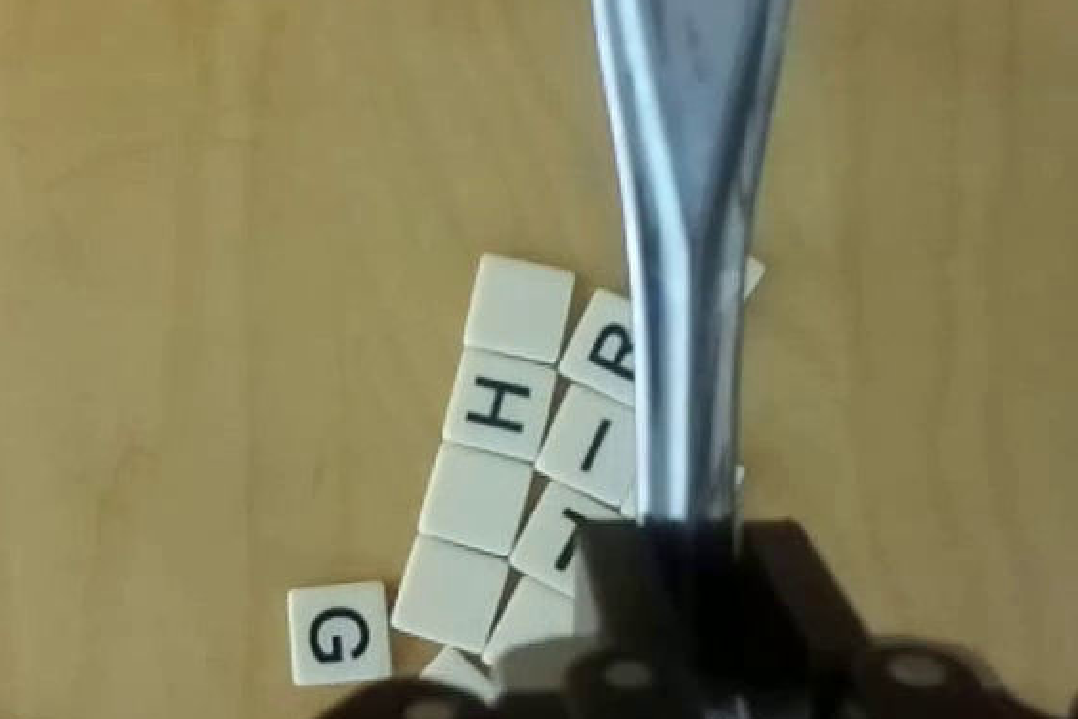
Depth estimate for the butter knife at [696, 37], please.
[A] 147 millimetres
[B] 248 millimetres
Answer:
A
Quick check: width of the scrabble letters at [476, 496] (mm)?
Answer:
19 millimetres
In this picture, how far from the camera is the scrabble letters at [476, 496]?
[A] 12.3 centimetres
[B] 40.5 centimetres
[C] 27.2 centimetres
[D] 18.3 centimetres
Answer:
C
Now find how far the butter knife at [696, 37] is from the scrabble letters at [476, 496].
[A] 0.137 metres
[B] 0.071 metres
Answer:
A
